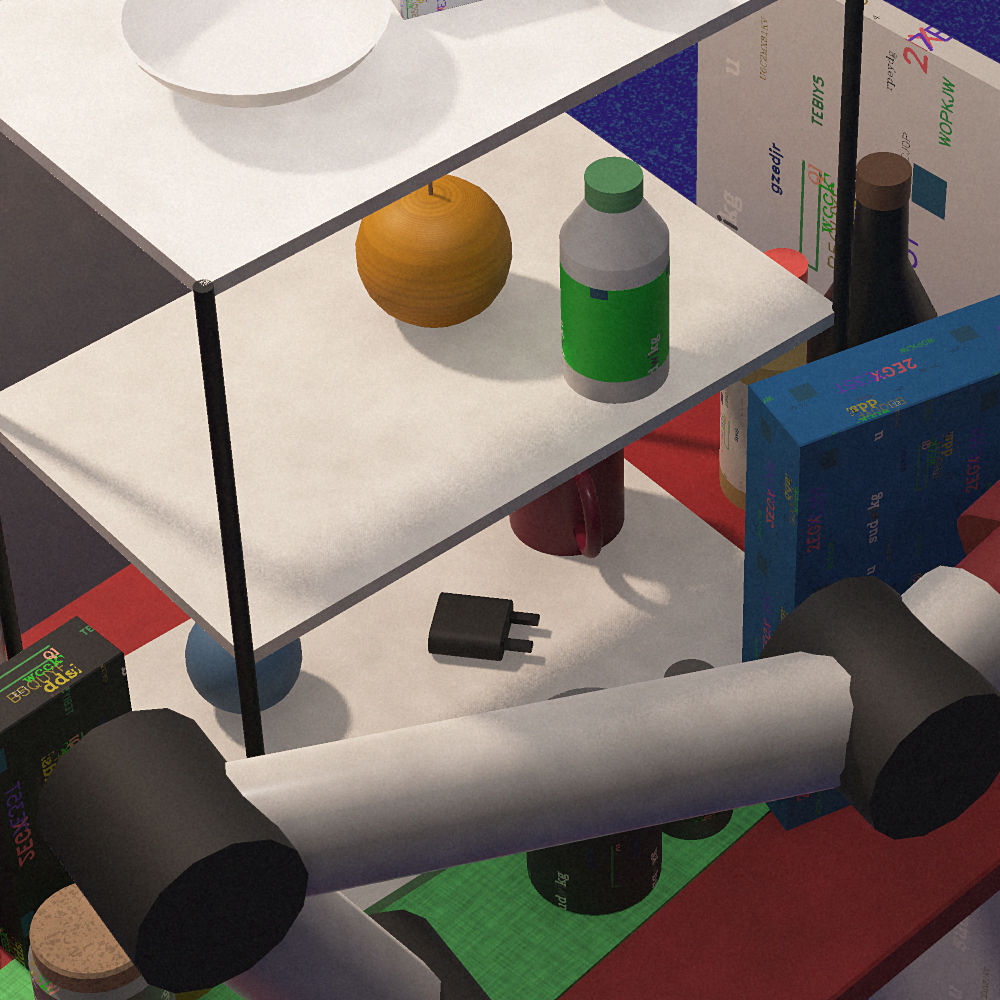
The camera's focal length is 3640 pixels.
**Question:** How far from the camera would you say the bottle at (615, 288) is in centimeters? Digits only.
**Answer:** 186

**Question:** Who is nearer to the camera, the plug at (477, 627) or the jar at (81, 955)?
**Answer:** jar

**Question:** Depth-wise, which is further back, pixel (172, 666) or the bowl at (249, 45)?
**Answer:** pixel (172, 666)

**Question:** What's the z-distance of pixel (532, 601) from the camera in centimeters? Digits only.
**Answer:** 214

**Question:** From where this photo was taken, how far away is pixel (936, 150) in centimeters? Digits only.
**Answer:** 224

